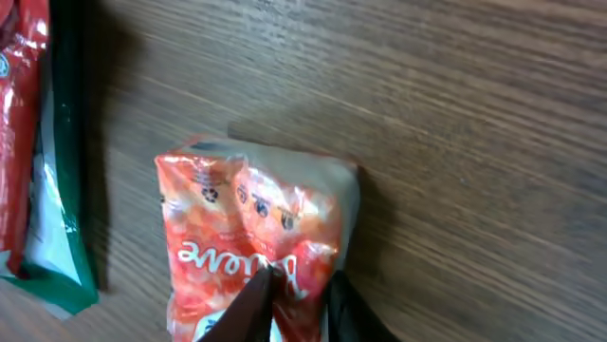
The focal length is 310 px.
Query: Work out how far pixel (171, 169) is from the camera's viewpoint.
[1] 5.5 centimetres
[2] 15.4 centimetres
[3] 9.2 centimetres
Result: 3
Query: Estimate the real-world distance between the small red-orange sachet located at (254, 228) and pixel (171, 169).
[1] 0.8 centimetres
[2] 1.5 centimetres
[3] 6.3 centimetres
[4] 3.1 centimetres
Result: 4
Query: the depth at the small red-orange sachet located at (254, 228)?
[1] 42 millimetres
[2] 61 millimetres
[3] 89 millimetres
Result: 3
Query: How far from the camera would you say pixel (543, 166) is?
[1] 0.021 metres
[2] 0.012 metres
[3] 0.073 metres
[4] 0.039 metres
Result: 3
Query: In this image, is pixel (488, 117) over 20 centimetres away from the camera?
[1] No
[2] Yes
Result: 1
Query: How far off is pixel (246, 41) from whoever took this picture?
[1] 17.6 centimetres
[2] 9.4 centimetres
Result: 2
